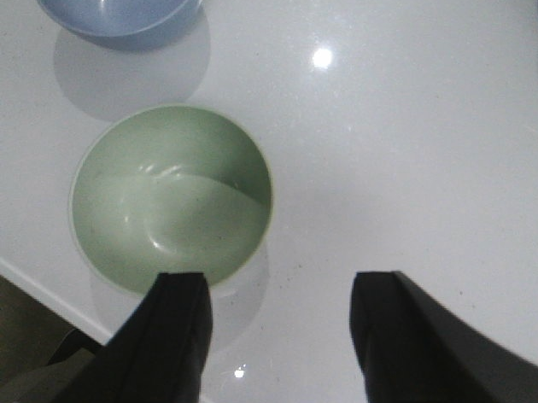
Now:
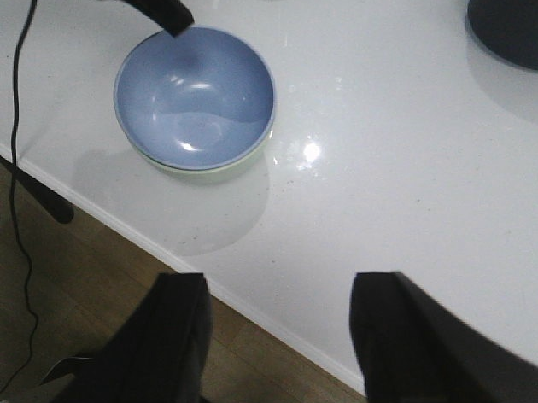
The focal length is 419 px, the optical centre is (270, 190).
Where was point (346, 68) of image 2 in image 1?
[372, 91]
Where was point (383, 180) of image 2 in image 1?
[417, 266]
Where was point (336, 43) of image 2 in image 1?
[358, 49]
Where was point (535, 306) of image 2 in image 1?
out of view
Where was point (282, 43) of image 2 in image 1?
[285, 51]
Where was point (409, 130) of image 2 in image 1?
[454, 188]
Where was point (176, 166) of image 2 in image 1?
hidden
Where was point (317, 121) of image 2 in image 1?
[333, 177]
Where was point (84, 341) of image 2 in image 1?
hidden
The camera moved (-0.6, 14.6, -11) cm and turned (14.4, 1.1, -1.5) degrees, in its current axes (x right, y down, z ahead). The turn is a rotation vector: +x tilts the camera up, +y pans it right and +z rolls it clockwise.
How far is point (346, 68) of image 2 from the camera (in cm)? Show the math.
Match in image 1: (372, 91)
Lens distortion: small
Without the rotation = (372, 91) rotated by (-14.4, -1.1, 1.5) degrees = (362, 201)
Parallax in y = 201 - 68 = 133 px
Pixels from centre = 201 - 190 = 11 px
Depth = (focal length * move down - pixels from centre * move ahead) / parallax = (419 * 14.6 - 11 * (-11)) / 133 = (6117.4 - (-121)) / 133 = 6238.4 / 133 = 46.9 cm
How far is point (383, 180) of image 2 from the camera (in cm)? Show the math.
Match in image 1: (417, 266)
Lens distortion: small
Without the rotation = (417, 266) rotated by (-14.4, -1.1, 1.5) degrees = (416, 386)
Parallax in y = 386 - 180 = 206 px
Pixels from centre = 386 - 190 = 196 px
Depth = (focal length * move down - pixels from centre * move ahead) / parallax = (419 * 14.6 - 196 * (-11)) / 206 = (6117.4 - (-2156)) / 206 = 8273.4 / 206 = 40.2 cm
